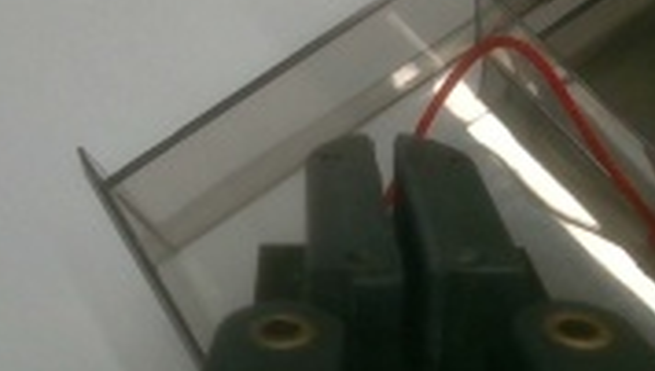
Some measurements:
Which one is farther, camera-wise: pixel (38,126) or pixel (126,354)? Return JSON. -> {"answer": "pixel (38,126)"}
Which one is farther, camera-wise: pixel (241,45) or pixel (458,244)? Return JSON. -> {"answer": "pixel (241,45)"}
Which one is farther, camera-wise: pixel (123,12) or pixel (542,240)? Return JSON. -> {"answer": "pixel (123,12)"}
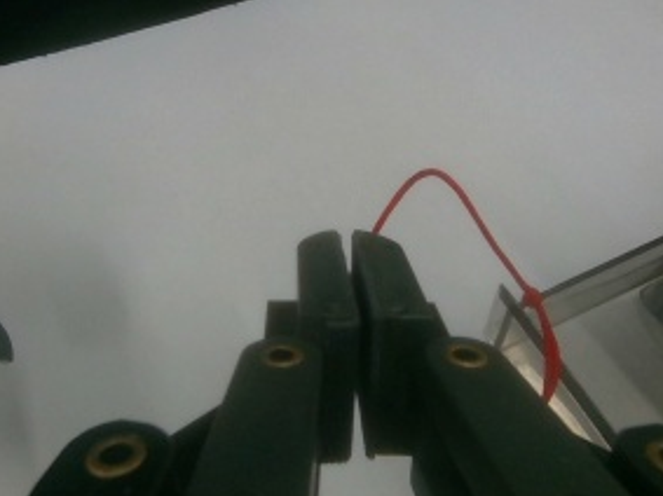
Which one is farther, camera-wise: pixel (617,279) or pixel (308,305)? Return JSON. -> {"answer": "pixel (617,279)"}
Which one is farther, camera-wise: pixel (78,293) or pixel (329,160)? Return JSON. -> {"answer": "pixel (329,160)"}
Which one is farther, camera-wise: pixel (275,281) or pixel (448,471)? Return JSON. -> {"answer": "pixel (275,281)"}
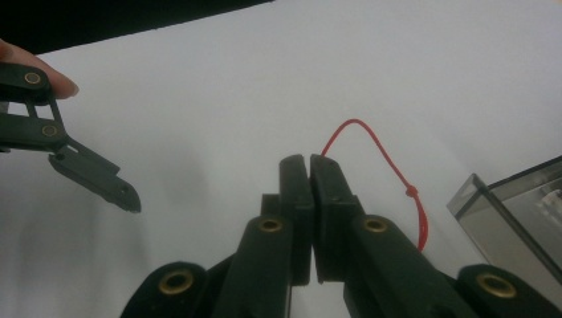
Which one is farther, camera-wise: pixel (316,179) or pixel (374,111)? Return JSON. -> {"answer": "pixel (374,111)"}
Which one is farther, camera-wise: pixel (149,129) or pixel (341,43)? Return JSON. -> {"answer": "pixel (341,43)"}
Which one is farther, camera-wise: pixel (21,100) or pixel (100,121)? Return JSON. -> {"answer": "pixel (100,121)"}
